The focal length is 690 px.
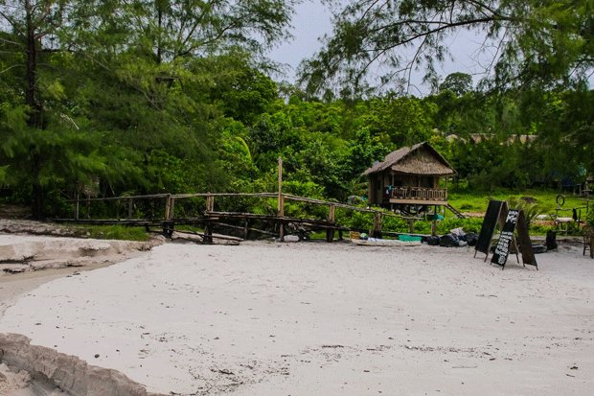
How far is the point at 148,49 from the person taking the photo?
19.6 metres

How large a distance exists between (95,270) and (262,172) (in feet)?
63.7

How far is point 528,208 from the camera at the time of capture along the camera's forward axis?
2272cm

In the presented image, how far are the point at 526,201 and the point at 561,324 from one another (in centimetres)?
1846

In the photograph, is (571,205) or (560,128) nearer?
(560,128)

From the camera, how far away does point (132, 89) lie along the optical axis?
779 inches

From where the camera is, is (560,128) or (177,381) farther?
(560,128)

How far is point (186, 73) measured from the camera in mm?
19312

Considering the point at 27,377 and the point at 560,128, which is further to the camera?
the point at 560,128

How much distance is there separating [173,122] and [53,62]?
12.1 feet

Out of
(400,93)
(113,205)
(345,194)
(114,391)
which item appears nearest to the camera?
(114,391)

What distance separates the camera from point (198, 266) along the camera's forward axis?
489 inches

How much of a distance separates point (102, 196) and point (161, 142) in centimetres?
355

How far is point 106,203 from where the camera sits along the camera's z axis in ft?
70.3

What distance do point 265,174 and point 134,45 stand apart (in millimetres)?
8883

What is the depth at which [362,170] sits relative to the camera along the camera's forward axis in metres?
37.0

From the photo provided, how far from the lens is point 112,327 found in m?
7.07

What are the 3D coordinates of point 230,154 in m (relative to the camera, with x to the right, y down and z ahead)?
(-2.60, -1.68, 26.95)

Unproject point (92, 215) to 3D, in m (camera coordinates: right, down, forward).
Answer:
(-6.22, 0.52, 21.03)

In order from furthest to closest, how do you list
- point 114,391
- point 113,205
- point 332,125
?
point 332,125, point 113,205, point 114,391

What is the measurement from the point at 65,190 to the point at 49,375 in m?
16.4

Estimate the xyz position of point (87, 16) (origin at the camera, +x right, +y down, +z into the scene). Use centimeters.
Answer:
(-561, -485, 1852)

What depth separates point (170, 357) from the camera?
19.5ft
